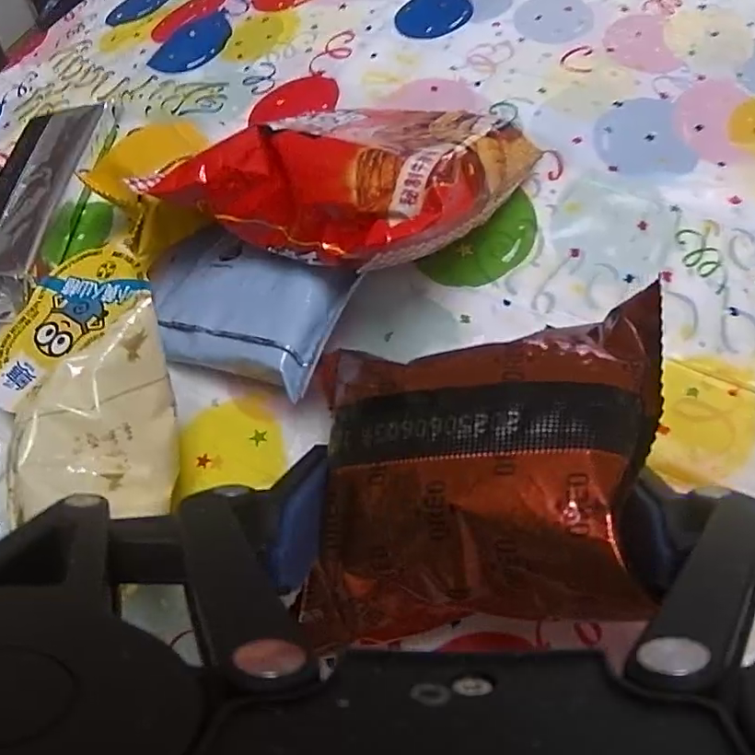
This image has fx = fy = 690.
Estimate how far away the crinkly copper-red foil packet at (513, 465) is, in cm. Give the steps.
True span ≈ 5.9 cm
Edges: (327, 484), (648, 452)
Span in pixels = sqrt((648 - 327)^2 + (484 - 452)^2) = 323 px
Distance = focal length * true span / span in pixels = 690 * 5.9 / 323 = 12.6 cm
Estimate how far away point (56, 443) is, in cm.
14.1
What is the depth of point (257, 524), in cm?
9.3
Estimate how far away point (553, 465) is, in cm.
11.1
